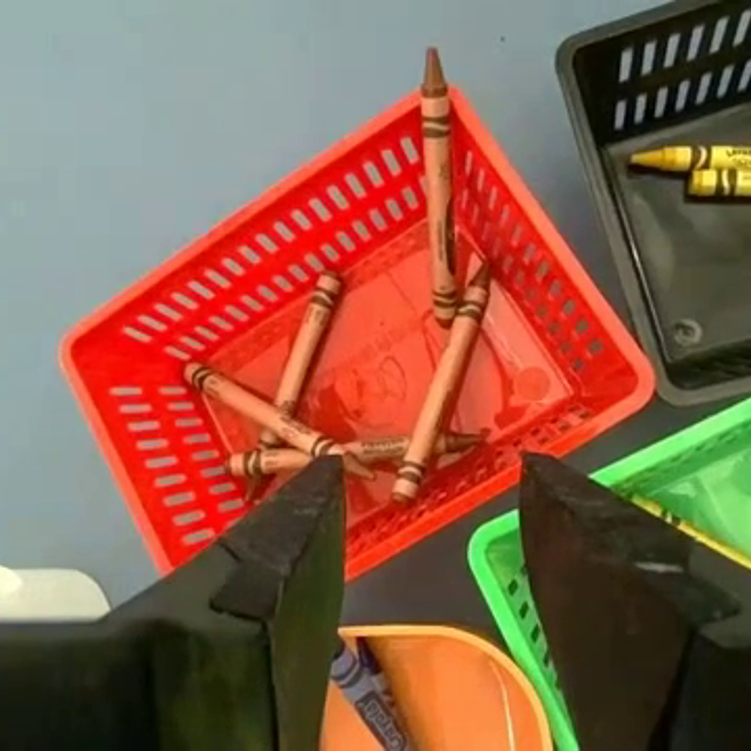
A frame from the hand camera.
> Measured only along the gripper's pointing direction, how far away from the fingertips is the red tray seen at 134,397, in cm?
12.0 centimetres
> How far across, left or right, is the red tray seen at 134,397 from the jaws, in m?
left: 0.092 metres
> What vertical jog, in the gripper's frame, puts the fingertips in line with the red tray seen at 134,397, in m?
down: 0.035 metres
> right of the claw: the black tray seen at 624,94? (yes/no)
yes
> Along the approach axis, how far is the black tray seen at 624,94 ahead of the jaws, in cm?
13.9 centimetres
